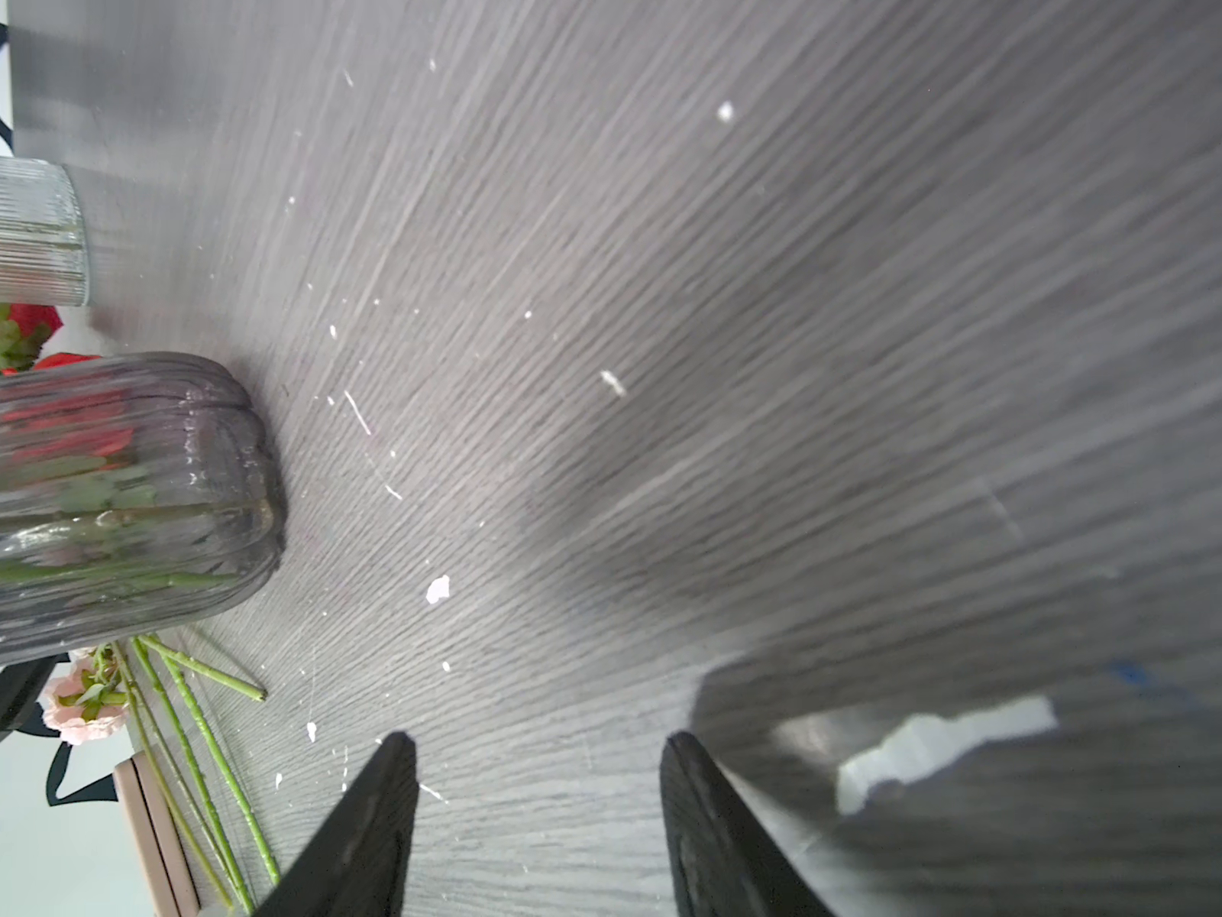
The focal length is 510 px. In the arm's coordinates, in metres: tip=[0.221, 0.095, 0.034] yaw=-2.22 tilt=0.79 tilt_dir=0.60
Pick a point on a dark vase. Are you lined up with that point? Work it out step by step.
Dark vase: at (63, 507)
Where the gripper would land, going straight down: (613, 698)
Gap right in the image ≈ -0.159 m
Gap up in the image ≈ 0.021 m
Image right, in the arm's axes = (cos(yaw), sin(yaw)) = (cos(-2.22), sin(-2.22)) = (-0.605, -0.797)
Image up, in the arm's axes = (-sin(yaw), cos(yaw)) = (0.797, -0.605)
Move = gap right × image right + gap up × image up = -0.159 × (-0.605, -0.797) + 0.021 × (0.797, -0.605) = (0.113, 0.114) m
New position = tip + move = (0.221, 0.095) + (0.113, 0.114) = (0.334, 0.209) m
Length of the move = √(0.113² + 0.114²) = 0.161 m
Lined up (within 0.02 m)? 0.161 ≥ 0.02, so no
